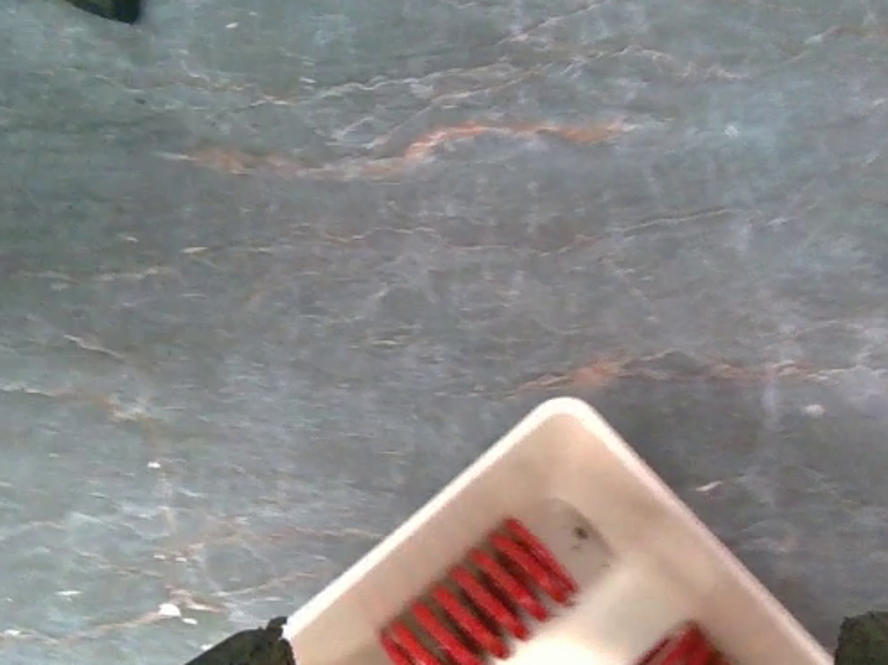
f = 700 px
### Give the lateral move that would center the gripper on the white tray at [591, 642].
1.3 cm right

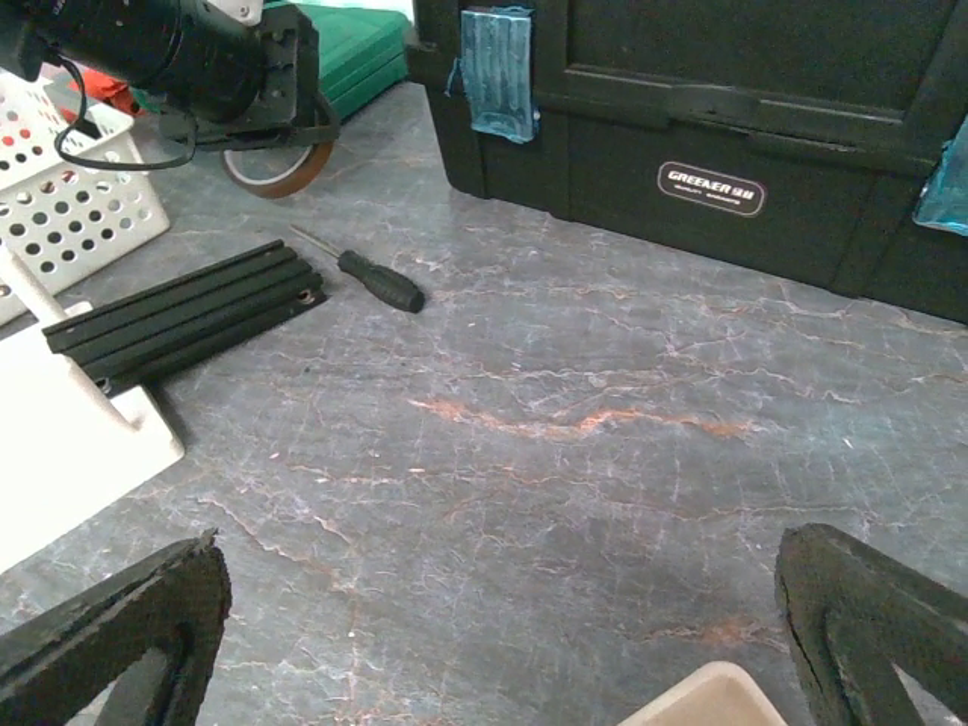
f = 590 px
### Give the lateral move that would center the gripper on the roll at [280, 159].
12.5 cm left

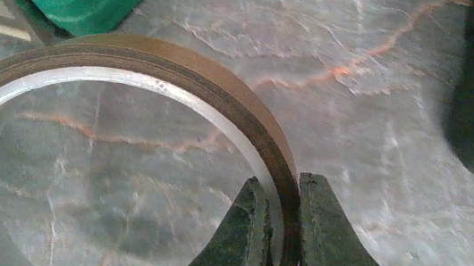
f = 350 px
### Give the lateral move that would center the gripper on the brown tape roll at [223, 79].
1.7 cm left

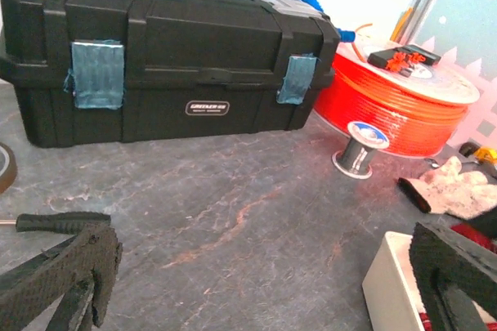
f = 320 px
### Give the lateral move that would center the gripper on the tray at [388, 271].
10.5 cm right

